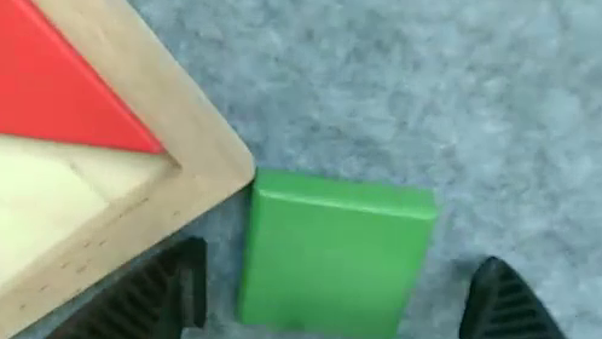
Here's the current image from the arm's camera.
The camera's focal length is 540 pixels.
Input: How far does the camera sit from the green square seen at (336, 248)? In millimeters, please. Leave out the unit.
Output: 109
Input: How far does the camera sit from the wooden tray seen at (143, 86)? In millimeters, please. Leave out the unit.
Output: 96
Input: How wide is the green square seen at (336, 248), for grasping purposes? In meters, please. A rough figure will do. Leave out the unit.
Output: 0.04
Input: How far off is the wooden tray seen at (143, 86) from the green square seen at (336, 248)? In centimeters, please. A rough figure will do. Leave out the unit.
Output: 5
